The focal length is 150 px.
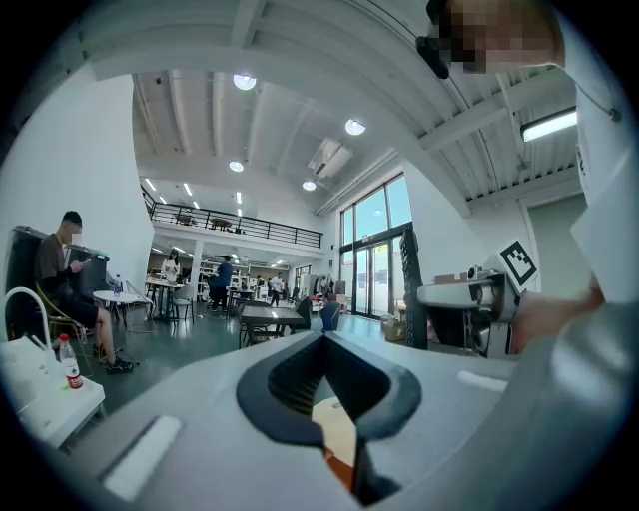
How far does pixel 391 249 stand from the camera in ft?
13.696

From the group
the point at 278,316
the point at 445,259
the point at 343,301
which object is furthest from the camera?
the point at 343,301

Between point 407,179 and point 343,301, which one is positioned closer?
point 407,179

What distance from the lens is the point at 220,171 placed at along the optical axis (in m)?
5.203

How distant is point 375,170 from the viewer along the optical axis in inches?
168.86

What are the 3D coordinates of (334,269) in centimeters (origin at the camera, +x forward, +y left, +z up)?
(616.5, -56.7, -48.9)

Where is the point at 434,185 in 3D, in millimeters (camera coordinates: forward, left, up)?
(1627, -1525, 984)

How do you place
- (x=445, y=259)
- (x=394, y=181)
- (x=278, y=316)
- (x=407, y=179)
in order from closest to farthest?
(x=278, y=316), (x=445, y=259), (x=407, y=179), (x=394, y=181)

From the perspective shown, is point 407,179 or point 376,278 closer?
point 407,179

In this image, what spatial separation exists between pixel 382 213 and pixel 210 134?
23.345 feet

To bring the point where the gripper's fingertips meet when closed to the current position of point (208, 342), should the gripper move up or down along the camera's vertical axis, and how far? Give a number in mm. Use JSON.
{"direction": "down", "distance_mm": 1231}

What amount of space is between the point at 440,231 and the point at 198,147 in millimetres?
8917

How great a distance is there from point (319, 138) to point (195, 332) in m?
6.197

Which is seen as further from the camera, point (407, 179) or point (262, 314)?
point (407, 179)

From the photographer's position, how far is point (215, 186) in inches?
203.81

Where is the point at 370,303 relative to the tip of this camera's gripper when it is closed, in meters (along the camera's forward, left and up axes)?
(4.471, -1.580, -1.413)

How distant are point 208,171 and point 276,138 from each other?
3237mm

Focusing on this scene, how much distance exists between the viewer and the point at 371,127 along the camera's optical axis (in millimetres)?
1035

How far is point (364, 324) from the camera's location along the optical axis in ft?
12.413

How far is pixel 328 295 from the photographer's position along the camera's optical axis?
18.190ft

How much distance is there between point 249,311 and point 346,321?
10.818 feet

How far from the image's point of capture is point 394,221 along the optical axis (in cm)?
416.4

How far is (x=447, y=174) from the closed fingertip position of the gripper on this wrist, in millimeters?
2665

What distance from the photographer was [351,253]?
577.1cm

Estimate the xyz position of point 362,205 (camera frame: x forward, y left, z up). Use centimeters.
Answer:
(552.1, -160.8, 205.2)

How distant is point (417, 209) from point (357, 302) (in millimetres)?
3533

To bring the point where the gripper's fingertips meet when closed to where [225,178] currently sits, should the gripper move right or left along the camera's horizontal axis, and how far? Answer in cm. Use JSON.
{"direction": "left", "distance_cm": 407.8}
